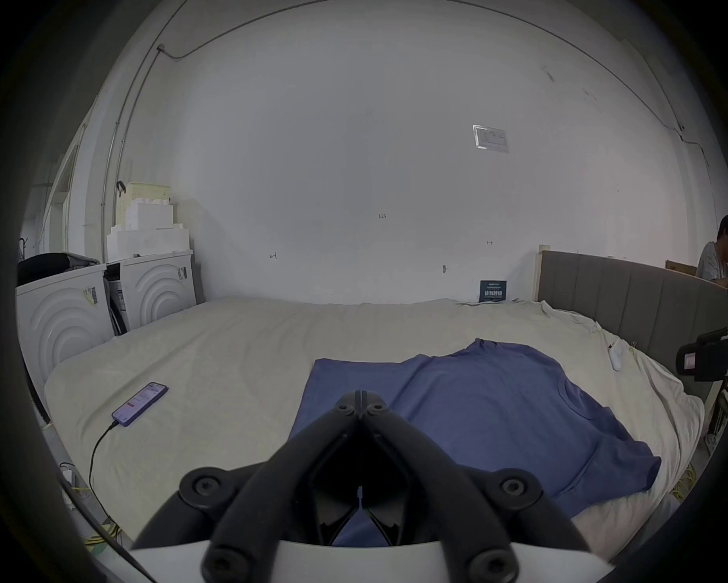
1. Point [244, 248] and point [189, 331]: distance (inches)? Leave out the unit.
28.1
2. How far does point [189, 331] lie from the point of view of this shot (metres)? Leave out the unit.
0.695
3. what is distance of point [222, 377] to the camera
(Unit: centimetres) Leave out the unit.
45.5
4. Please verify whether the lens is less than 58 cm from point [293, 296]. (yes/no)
no
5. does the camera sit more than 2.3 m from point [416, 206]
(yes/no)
no
